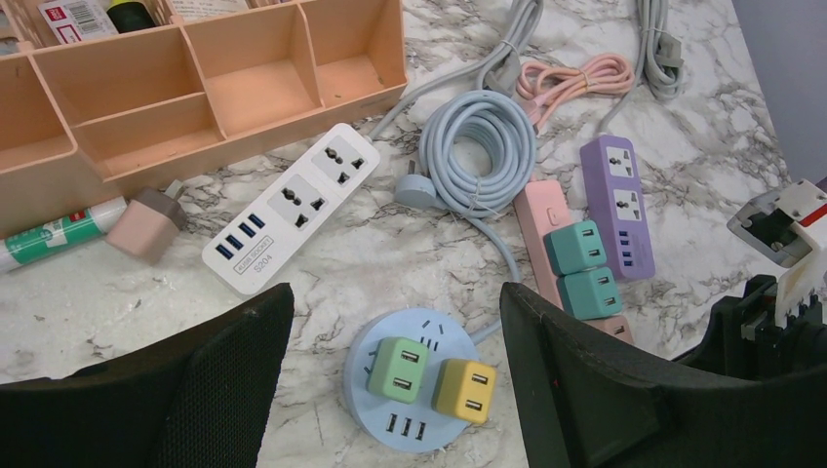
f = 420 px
The yellow plug sits, compared with the white power strip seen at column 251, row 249, to the right in the photo.
The vertical direction in the picture that takes the white power strip to the yellow plug is down.
